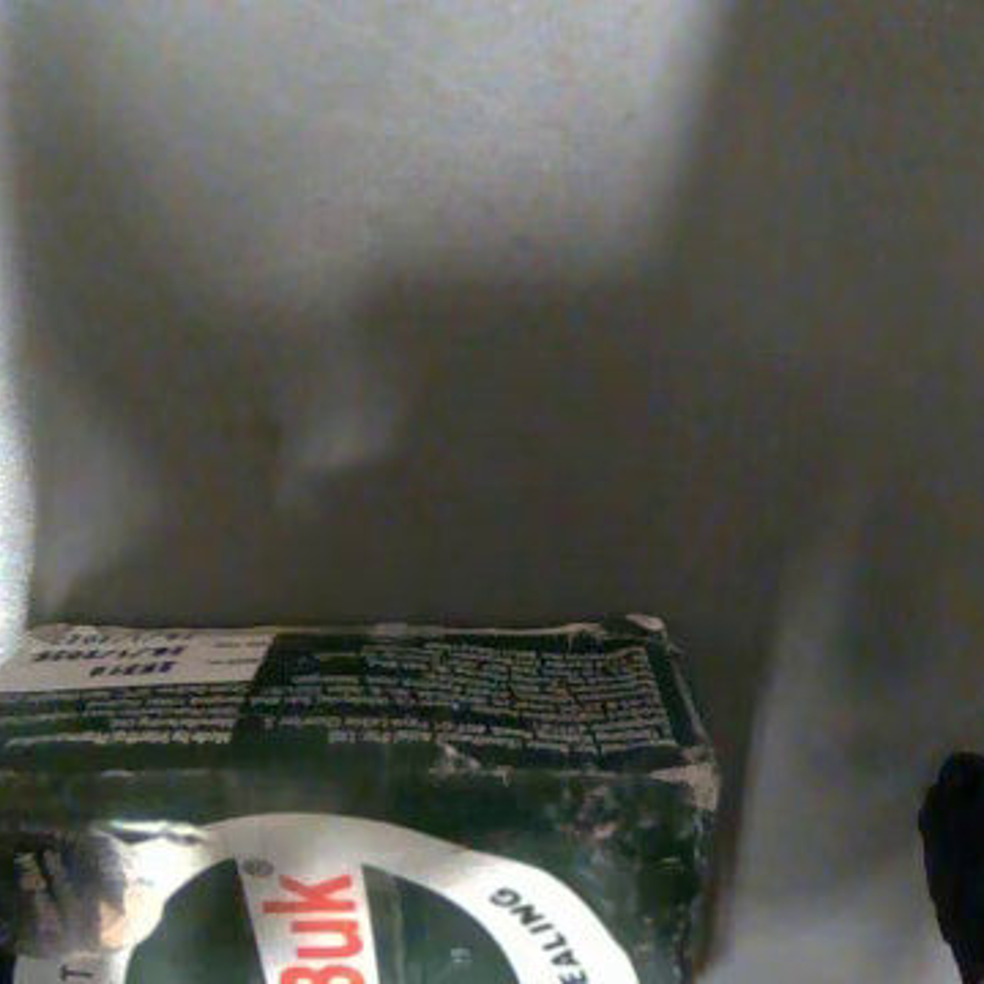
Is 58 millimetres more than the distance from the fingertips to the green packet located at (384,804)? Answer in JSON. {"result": true}
